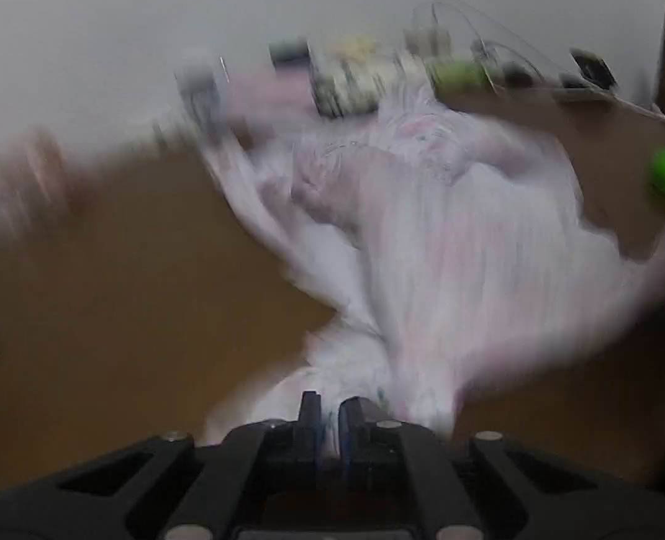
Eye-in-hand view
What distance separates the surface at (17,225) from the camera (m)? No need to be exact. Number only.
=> 0.56
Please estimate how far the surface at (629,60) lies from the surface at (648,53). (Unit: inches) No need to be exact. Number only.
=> 4
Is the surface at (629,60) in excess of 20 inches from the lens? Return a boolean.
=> true
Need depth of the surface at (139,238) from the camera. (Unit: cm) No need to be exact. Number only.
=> 47
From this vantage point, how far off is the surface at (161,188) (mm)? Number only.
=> 593
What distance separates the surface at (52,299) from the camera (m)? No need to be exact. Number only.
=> 0.41
